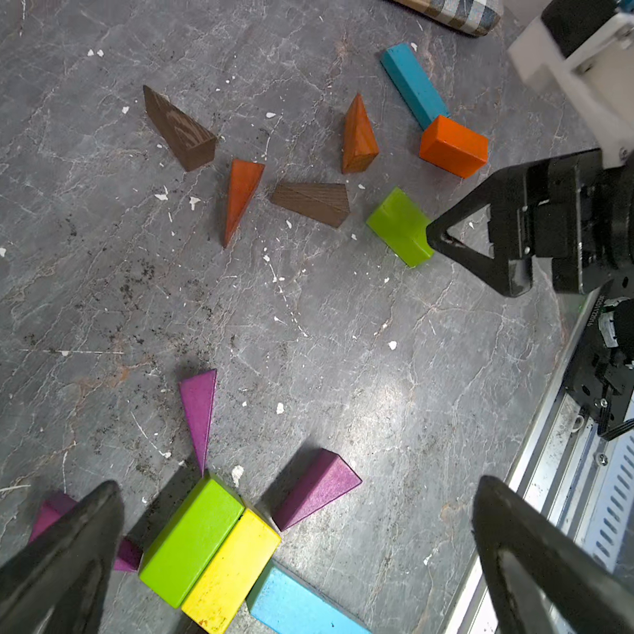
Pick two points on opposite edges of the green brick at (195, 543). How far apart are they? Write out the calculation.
Real span ≈ 3.2 cm
Endpoints: (167, 524), (213, 555)
Span in the image = √((213 − 167)² + (555 − 524)²) = 55 px
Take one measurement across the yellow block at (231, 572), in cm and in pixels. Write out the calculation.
Real span ≈ 2.9 cm
Endpoints: (212, 560), (252, 586)
Span in the image = √((252 − 212)² + (586 − 560)²) = 48 px
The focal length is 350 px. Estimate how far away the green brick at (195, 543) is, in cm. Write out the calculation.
Distance = focal length × real span ÷ span in the image = 350 × 3.2 ÷ 55 = 20.4 cm
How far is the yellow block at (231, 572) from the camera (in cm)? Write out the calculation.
Distance = focal length × real span ÷ span in the image = 350 × 2.9 ÷ 48 = 21.1 cm
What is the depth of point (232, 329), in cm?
27.2
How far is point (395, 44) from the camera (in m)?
0.393
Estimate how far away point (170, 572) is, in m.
0.202
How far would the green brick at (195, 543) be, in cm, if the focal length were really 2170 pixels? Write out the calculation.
Distance = focal length × real span ÷ span in the image = 2170 × 3.2 ÷ 55 = 126.3 cm
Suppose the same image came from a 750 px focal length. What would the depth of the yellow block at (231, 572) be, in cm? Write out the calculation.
Distance = focal length × real span ÷ span in the image = 750 × 2.9 ÷ 48 = 45.3 cm
